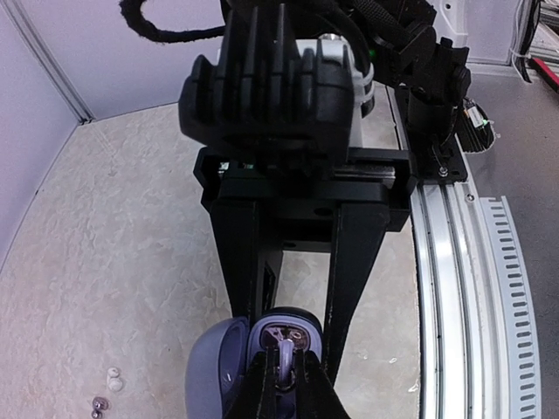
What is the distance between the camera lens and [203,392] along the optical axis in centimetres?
8.7

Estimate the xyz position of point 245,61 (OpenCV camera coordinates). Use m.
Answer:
(-0.006, -0.026, 0.051)

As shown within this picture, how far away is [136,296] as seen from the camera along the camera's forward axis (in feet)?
1.12

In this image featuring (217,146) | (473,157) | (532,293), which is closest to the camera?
(217,146)

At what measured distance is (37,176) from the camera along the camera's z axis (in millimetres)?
558

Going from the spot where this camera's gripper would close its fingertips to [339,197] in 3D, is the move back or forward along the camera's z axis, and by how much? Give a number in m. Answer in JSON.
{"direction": "forward", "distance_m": 0.021}

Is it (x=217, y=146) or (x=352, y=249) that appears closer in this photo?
(x=217, y=146)

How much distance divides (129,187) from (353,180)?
428 millimetres

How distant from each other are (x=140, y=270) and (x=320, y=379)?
1.140ft

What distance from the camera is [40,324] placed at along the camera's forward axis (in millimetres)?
342

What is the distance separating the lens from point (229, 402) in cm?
8.8

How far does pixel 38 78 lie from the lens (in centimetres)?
53.0

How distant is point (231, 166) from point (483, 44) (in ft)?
1.96

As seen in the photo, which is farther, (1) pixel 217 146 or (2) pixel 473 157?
(2) pixel 473 157

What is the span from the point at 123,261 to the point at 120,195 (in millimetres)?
125

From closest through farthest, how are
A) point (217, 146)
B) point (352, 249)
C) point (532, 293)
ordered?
point (217, 146)
point (352, 249)
point (532, 293)

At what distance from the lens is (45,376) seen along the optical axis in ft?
0.96

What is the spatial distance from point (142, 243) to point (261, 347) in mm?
334

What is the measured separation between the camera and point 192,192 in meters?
0.42

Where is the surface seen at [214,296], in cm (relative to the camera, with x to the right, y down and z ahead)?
(-7.2, 9.5, 32.4)

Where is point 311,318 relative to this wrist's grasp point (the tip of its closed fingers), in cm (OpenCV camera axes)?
(1.0, -1.2, 1.2)

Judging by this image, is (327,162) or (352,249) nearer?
(327,162)

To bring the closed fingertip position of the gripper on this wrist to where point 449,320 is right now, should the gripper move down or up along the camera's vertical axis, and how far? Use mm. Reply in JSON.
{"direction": "down", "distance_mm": 57}

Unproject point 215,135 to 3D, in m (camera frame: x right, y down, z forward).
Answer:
(-0.014, -0.015, 0.062)

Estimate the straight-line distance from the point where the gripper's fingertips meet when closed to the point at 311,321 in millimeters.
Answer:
17

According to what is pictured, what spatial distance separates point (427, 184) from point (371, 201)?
27.5 centimetres

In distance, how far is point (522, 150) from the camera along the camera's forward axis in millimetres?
340
